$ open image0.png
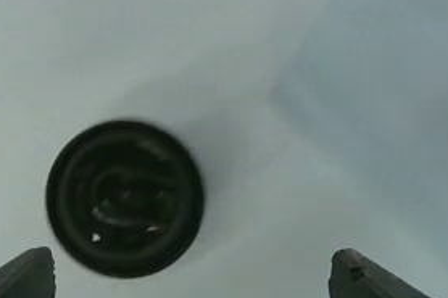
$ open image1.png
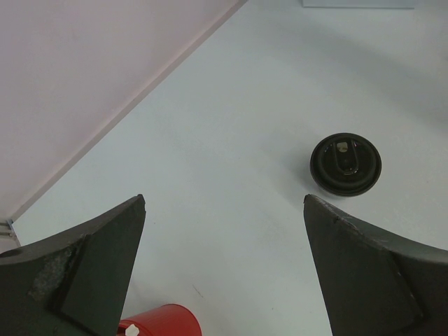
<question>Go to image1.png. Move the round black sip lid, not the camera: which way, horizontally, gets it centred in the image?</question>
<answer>Left.</answer>
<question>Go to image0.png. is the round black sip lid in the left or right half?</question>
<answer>Left.</answer>
